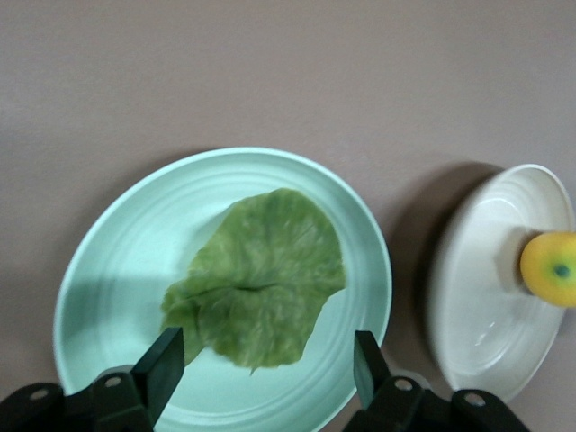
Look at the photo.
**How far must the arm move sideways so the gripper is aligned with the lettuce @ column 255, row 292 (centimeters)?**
1.2 cm left

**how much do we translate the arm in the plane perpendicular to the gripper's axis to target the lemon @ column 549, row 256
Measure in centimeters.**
22.7 cm right and 2.1 cm up

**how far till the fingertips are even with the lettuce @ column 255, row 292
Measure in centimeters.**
about 5.3 cm

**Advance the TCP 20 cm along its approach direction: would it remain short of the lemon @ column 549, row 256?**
no

